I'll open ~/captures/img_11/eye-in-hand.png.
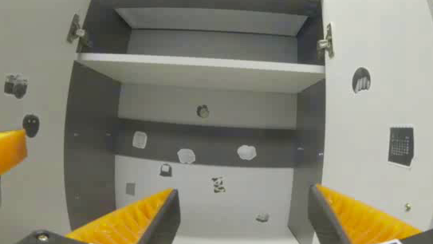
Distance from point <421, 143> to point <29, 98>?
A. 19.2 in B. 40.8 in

A. 19.2 in

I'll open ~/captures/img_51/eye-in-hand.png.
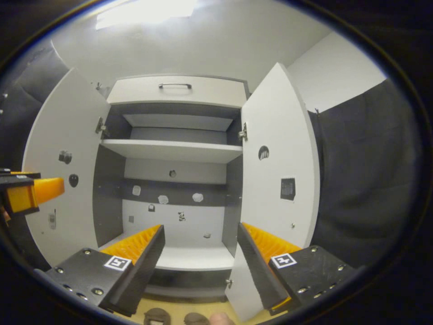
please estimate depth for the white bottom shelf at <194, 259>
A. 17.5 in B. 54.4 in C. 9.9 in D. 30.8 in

A. 17.5 in

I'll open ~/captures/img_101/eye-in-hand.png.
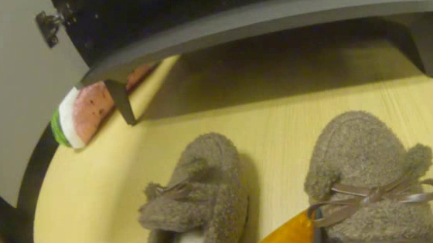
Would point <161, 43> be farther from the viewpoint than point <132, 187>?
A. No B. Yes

A. No

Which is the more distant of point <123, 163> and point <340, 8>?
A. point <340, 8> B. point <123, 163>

B. point <123, 163>

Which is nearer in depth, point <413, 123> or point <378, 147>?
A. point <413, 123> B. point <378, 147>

B. point <378, 147>

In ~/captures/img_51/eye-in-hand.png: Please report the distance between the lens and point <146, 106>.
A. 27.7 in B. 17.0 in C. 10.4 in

B. 17.0 in

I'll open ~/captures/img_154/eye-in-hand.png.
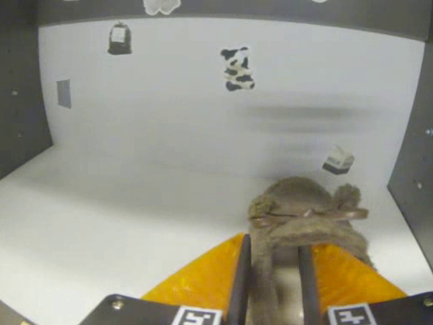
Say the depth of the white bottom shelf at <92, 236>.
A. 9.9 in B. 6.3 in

A. 9.9 in

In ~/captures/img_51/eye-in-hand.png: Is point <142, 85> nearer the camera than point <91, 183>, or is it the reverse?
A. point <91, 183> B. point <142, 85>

A. point <91, 183>

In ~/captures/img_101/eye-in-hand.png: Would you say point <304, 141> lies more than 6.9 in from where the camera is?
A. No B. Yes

B. Yes

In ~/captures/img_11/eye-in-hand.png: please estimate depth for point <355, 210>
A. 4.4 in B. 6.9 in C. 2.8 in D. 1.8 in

A. 4.4 in

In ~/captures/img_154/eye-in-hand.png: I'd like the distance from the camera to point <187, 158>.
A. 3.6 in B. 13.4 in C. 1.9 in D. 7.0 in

B. 13.4 in

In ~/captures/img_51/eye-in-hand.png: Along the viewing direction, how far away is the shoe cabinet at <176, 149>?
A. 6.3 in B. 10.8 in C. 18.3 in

C. 18.3 in

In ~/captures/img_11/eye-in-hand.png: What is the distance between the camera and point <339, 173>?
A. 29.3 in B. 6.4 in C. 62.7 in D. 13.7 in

D. 13.7 in

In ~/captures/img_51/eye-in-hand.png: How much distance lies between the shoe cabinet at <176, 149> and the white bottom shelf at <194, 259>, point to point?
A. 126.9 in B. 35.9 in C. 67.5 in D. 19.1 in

D. 19.1 in

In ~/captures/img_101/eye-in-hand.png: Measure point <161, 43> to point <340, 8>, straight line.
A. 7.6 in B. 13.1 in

A. 7.6 in

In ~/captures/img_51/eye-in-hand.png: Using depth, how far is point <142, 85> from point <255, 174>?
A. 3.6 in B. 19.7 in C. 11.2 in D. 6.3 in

B. 19.7 in

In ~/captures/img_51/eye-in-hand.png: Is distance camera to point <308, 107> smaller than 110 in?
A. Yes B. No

A. Yes

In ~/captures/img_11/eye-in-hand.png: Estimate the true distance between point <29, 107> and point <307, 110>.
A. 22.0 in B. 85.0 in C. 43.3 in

A. 22.0 in

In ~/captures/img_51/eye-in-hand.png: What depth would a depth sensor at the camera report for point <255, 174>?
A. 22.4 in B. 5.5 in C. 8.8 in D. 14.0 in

D. 14.0 in

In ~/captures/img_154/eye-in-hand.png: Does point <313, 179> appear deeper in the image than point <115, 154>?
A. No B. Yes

A. No

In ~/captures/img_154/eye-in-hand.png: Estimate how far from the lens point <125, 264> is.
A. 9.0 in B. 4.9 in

A. 9.0 in

